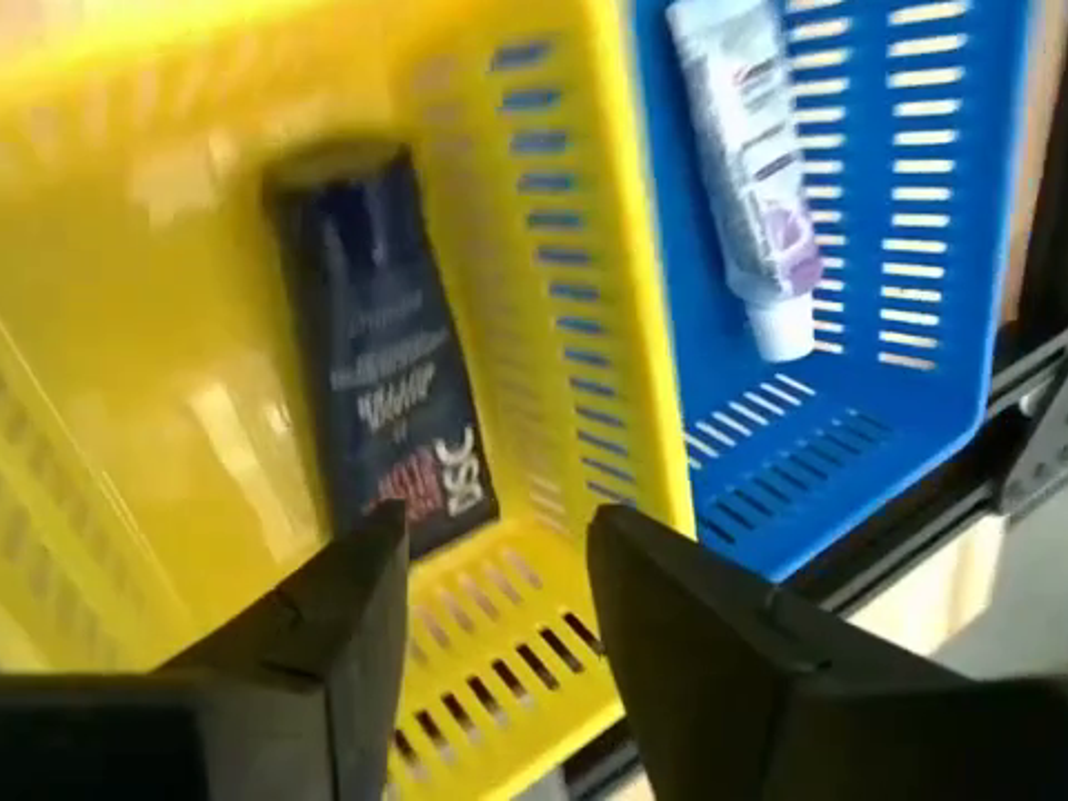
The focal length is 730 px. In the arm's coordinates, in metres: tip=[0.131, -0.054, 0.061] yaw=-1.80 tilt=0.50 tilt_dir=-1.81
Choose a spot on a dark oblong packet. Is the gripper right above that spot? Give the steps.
Dark oblong packet: at (377, 366)
Where the gripper would land: (360, 418)
Offset right in the image ~ 0.004 m
Offset up in the image ~ 0.011 m
Image right, in the arm's axes = (cos(yaw), sin(yaw)) = (cos(-1.80), sin(-1.80)) = (-0.227, -0.974)
Image up, in the arm's axes = (-sin(yaw), cos(yaw)) = (0.974, -0.227)
Move = offset right * image right + offset up * image up = 0.004 * (-0.227, -0.974) + 0.011 * (0.974, -0.227) = (0.010, -0.006) m
New position = tip + move = (0.131, -0.054) + (0.010, -0.006) = (0.141, -0.060) m
Length of the move = sqrt(0.010**2 + (-0.006)**2) = 0.012 m
Lined up (within 0.02 m)? 0.012 < 0.02, so yes
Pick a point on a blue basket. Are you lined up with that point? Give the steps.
Blue basket: at (957, 265)
Where the gripper would land: (360, 418)
Offset right in the image ~ 0.141 m
Offset up in the image ~ 0.027 m
Image right, in the arm's axes = (cos(yaw), sin(yaw)) = (cos(-1.80), sin(-1.80)) = (-0.227, -0.974)
Image up, in the arm's axes = (-sin(yaw), cos(yaw)) = (0.974, -0.227)
Move = offset right * image right + offset up * image up = 0.141 * (-0.227, -0.974) + 0.027 * (0.974, -0.227) = (-0.006, -0.143) m
New position = tip + move = (0.131, -0.054) + (-0.006, -0.143) = (0.125, -0.197) m
Length of the move = sqrt((-0.006)**2 + (-0.143)**2) = 0.143 m
Lined up (within 0.02 m)? 0.143 >= 0.02, so no
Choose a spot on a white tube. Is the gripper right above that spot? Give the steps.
White tube: at (753, 154)
Where the gripper would land: (360, 418)
Offset right in the image ~ 0.104 m
Offset up in the image ~ 0.051 m
Image right, in the arm's axes = (cos(yaw), sin(yaw)) = (cos(-1.80), sin(-1.80)) = (-0.227, -0.974)
Image up, in the arm's axes = (-sin(yaw), cos(yaw)) = (0.974, -0.227)
Move = offset right * image right + offset up * image up = 0.104 * (-0.227, -0.974) + 0.051 * (0.974, -0.227) = (0.026, -0.113) m
New position = tip + move = (0.131, -0.054) + (0.026, -0.113) = (0.157, -0.167) m
Length of the move = sqrt(0.026**2 + (-0.113)**2) = 0.116 m
Lined up (within 0.02 m)? 0.116 >= 0.02, so no
